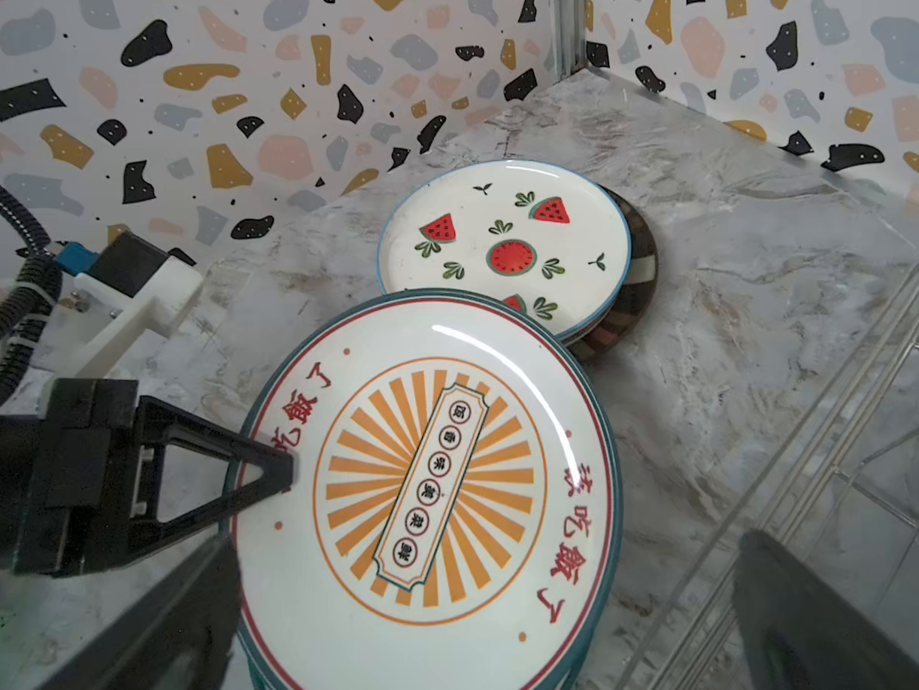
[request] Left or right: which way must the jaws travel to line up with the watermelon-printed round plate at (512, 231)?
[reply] right
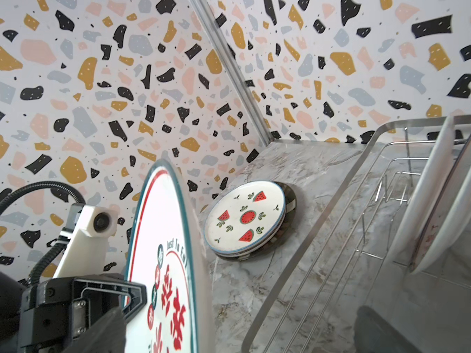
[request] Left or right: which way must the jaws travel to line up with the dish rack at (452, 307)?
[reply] right
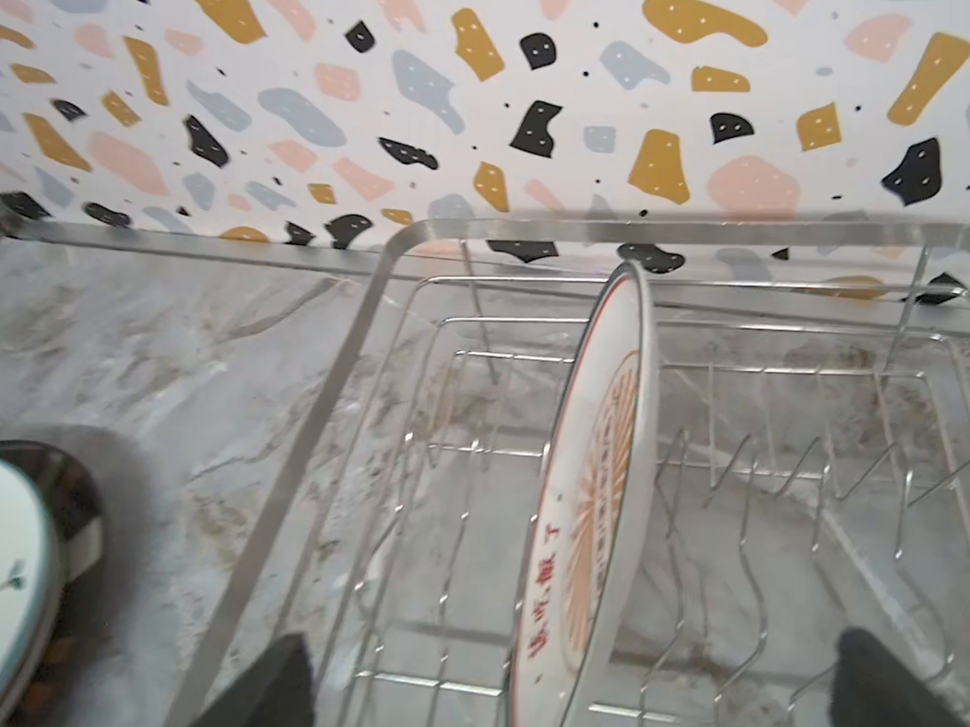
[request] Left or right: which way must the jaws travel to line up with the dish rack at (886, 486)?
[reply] right
